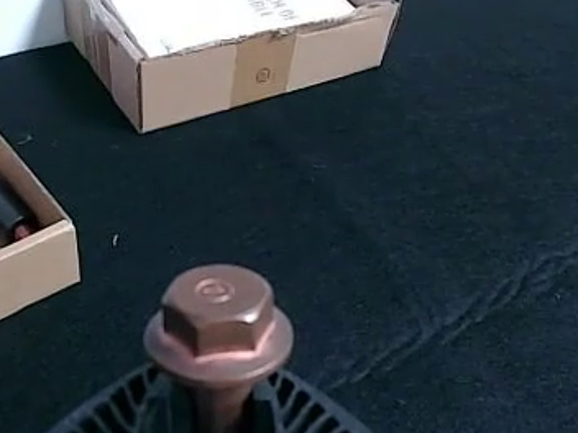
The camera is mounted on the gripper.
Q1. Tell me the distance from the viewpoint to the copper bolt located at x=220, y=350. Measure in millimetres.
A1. 109

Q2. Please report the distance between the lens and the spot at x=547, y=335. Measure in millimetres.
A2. 359

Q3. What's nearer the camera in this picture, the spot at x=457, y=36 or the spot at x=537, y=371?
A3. spot at x=537, y=371

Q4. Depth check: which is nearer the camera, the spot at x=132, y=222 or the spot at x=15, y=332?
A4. spot at x=15, y=332

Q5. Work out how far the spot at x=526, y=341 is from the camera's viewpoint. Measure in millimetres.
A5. 355

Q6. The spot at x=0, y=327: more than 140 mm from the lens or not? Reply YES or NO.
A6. YES.

